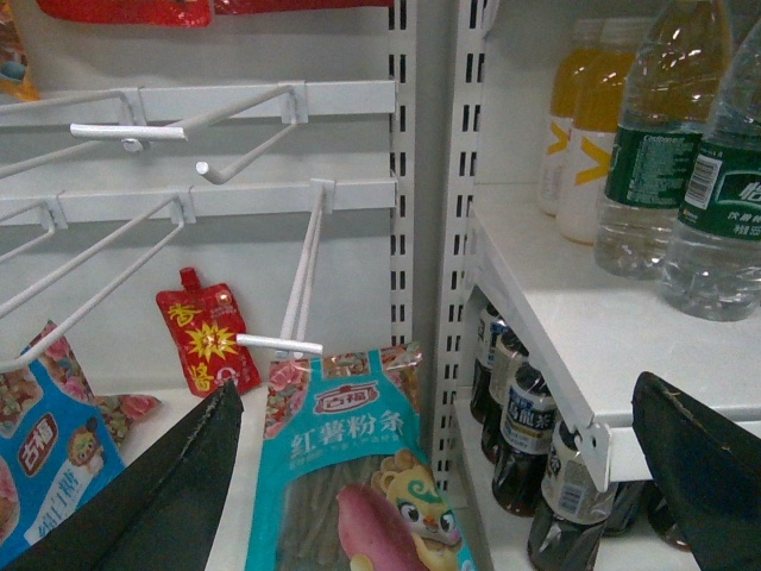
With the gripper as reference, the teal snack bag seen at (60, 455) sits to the left.
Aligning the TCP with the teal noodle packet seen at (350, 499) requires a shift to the left.
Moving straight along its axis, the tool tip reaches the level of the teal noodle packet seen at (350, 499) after 20.0 centimetres.
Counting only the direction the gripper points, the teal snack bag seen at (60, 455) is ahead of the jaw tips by 17.1 centimetres.
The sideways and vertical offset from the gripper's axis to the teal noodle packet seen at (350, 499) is 4.6 centimetres to the left and 30.4 centimetres down.
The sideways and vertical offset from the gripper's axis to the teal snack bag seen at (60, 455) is 25.8 centimetres to the left and 21.3 centimetres down.
